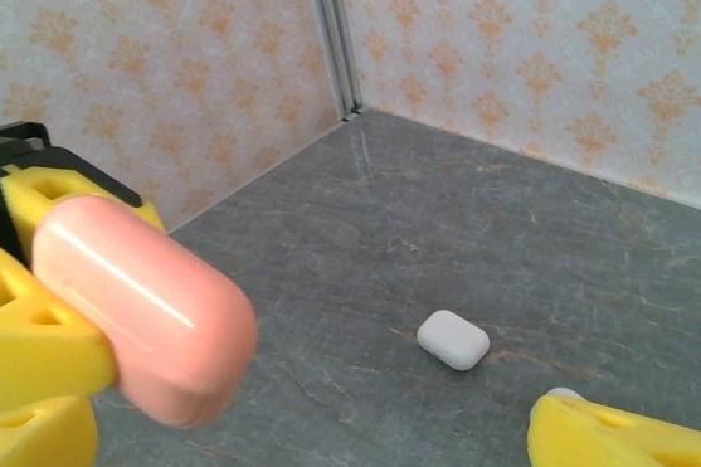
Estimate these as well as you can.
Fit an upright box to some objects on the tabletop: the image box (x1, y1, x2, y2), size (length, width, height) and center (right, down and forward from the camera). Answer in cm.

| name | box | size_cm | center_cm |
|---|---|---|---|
| white round object | [417, 311, 490, 371] | [5.6, 4.2, 2.1] | [9.2, 9.9, 44.9] |

